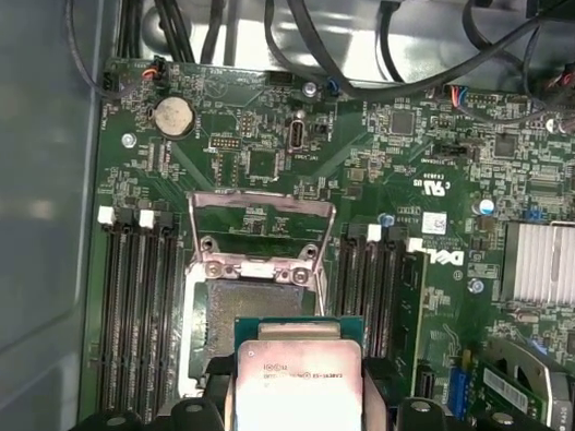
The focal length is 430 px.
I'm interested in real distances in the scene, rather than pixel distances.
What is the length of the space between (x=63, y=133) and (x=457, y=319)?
225mm

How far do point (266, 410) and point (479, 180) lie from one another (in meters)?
0.172

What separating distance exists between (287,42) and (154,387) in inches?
8.19

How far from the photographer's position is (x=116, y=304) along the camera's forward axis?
232 millimetres

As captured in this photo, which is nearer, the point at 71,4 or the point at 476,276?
the point at 71,4

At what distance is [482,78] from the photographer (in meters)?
0.251

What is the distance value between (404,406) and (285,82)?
0.175 m

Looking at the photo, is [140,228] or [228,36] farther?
[228,36]

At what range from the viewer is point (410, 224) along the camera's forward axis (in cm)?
24.0

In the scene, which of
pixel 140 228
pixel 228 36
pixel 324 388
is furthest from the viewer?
pixel 228 36

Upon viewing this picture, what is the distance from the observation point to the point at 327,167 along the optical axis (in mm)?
237

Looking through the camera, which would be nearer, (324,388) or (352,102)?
(324,388)

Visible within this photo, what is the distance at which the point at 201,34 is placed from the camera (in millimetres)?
246

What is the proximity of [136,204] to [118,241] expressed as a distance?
2.2 centimetres

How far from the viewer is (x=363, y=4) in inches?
9.79

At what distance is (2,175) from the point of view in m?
0.150

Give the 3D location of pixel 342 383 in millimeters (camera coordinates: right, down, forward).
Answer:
(18, 56, 144)

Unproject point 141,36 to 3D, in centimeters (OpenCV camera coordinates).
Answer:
(-8.5, -10.4, 24.4)

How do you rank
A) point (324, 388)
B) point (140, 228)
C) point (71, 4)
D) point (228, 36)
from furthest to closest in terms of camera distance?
point (228, 36), point (140, 228), point (71, 4), point (324, 388)

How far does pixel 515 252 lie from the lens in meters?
0.233

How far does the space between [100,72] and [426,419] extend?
21.8 cm

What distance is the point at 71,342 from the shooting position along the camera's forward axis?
0.223m

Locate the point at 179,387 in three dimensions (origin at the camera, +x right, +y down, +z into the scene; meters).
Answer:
(-0.059, 0.094, 0.235)
